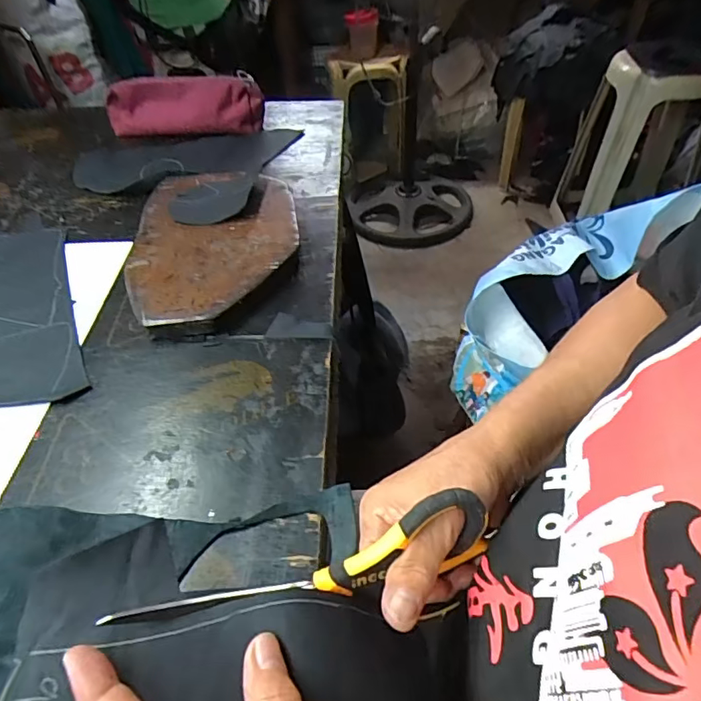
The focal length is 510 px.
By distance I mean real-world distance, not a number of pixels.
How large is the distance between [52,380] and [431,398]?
100.5 cm

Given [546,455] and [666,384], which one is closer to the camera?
[666,384]

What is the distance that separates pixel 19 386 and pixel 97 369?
2.37 inches

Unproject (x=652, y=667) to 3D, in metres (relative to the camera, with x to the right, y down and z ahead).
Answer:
(0.095, 0.100, 0.159)

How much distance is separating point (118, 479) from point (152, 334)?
0.15m

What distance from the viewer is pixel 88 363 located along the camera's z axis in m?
0.45

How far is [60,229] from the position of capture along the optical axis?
605 mm

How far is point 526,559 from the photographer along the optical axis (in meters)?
0.25

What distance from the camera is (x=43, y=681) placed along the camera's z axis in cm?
20.9

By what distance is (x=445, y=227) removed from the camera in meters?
1.80

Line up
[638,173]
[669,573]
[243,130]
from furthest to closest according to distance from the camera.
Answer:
[638,173] → [243,130] → [669,573]

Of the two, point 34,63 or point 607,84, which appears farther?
point 34,63

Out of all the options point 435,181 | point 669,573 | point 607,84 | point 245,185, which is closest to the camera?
point 669,573

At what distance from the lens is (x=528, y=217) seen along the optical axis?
181.3cm

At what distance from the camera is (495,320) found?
589mm

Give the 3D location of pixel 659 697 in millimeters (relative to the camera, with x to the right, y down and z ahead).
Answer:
(93, 105, 154)

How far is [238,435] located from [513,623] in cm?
23.2

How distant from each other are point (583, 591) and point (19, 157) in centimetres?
89.3

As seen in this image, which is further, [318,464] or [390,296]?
[390,296]

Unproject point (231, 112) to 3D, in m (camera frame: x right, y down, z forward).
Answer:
(-0.175, -0.352, 0.751)

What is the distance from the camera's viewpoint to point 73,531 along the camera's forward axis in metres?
0.34

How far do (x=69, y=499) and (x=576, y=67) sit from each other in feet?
5.67

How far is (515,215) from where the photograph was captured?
183.0 centimetres
